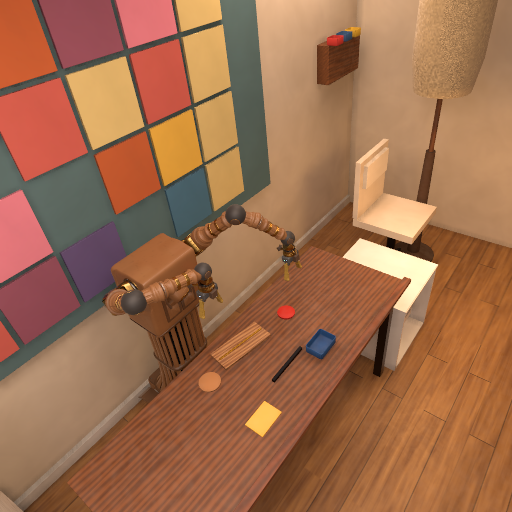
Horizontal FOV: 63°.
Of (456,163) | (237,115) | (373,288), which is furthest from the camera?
(456,163)

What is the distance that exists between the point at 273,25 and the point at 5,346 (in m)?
2.30

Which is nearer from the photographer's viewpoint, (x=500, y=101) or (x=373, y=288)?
(x=373, y=288)

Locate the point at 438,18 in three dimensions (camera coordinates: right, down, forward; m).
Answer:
(1.027, -1.336, 2.338)

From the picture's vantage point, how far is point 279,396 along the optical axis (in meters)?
1.75

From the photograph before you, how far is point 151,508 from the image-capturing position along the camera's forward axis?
4.785 feet

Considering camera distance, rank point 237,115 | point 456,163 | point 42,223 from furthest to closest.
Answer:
1. point 456,163
2. point 237,115
3. point 42,223

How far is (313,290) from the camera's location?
7.322 feet

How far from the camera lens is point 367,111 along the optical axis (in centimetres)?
365.7

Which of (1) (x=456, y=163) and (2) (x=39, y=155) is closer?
(2) (x=39, y=155)

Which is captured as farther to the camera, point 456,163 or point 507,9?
point 456,163

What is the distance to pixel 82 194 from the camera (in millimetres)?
1881

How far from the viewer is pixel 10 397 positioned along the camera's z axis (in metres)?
1.98

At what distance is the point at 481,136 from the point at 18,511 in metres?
3.82

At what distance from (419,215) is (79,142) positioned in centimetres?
237.3

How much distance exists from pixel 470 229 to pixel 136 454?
3270mm

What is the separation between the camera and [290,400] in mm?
1734

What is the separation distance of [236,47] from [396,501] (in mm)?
2555

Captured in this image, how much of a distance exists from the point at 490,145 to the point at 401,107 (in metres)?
0.75

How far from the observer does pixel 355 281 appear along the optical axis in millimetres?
2255

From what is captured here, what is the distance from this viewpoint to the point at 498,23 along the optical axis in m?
2.75

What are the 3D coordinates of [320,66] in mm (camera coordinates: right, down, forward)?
(475, -1395, 3060)

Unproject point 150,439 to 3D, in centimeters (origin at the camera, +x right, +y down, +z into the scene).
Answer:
(-42.1, 73.2, 165.9)
